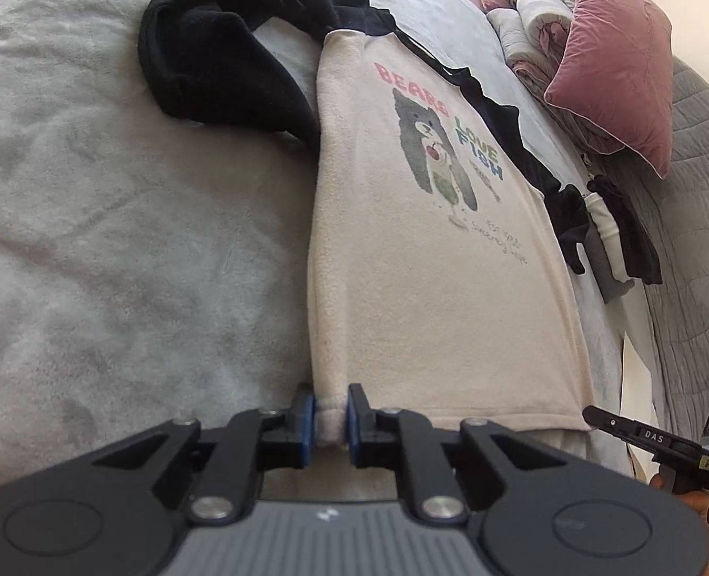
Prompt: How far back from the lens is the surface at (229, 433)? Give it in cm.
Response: Approximately 8.5 cm.

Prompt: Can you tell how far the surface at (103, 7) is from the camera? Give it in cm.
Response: Close to 16.1 cm.

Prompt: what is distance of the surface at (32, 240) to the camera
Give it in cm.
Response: It's about 11.0 cm away.

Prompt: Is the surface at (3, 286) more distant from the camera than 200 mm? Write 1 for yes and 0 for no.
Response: 0

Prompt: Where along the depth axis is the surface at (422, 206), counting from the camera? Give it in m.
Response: I'd say 0.268 m.

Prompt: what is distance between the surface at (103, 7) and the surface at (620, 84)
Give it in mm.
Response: Roughly 1082 mm.

